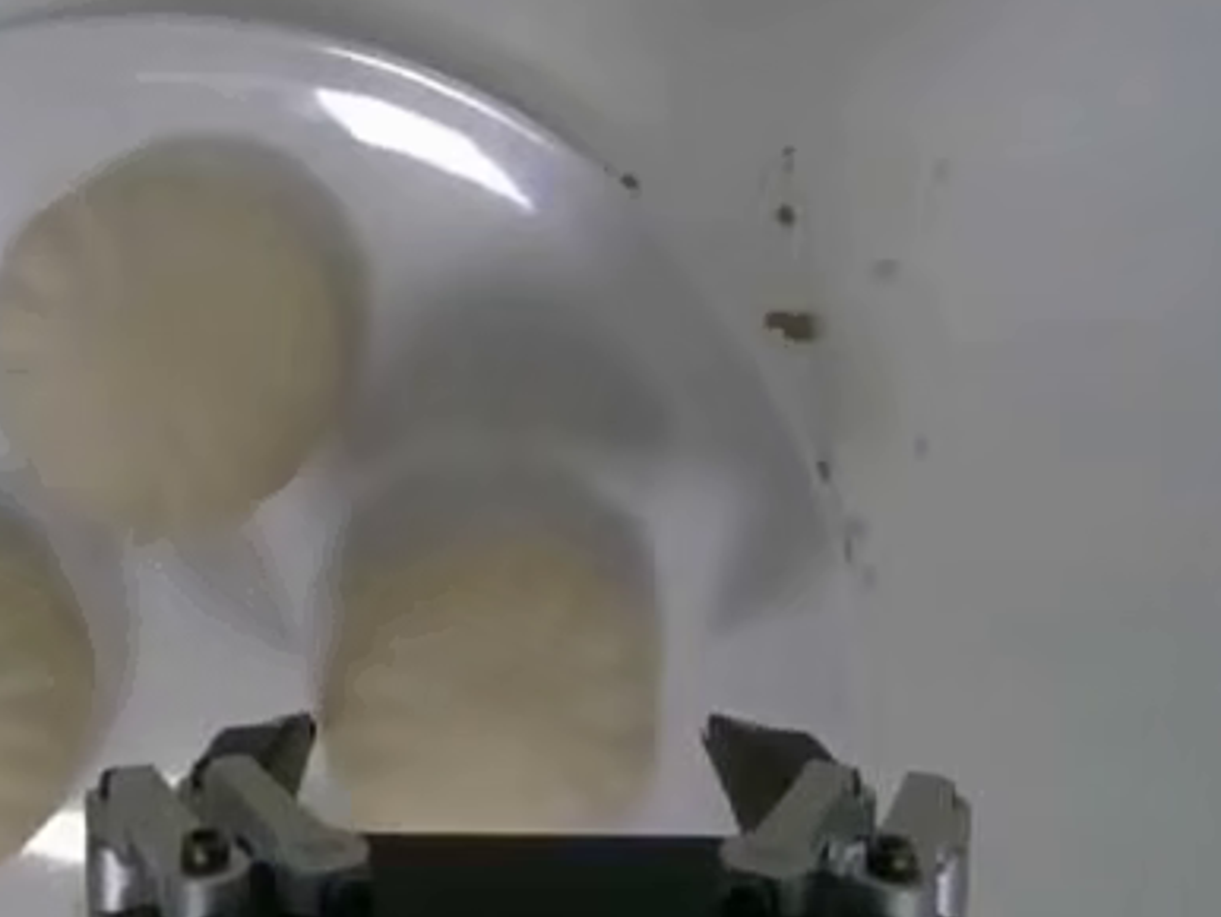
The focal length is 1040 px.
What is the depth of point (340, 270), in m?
0.239
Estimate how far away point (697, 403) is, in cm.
24.6
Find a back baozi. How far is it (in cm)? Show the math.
Location: (495, 649)
Opposite edges: (324, 683), (656, 683)
Apparent span = 656 - 324 = 332 px
Physical span ≈ 7.9 cm
Distance = focal length × physical span / apparent span = 1040 × 7.9 / 332 = 24.7 cm
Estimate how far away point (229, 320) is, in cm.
23.5
